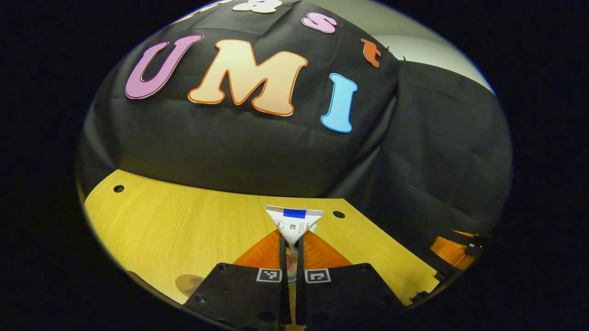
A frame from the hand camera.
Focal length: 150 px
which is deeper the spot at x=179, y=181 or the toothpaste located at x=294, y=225 spot at x=179, y=181
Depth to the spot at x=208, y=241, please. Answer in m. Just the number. 0.258
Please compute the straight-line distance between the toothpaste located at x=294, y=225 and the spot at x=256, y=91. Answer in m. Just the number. 0.499
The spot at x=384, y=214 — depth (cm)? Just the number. 70.5
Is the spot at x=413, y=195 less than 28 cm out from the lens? Nope.
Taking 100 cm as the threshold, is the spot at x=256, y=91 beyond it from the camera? Nope.
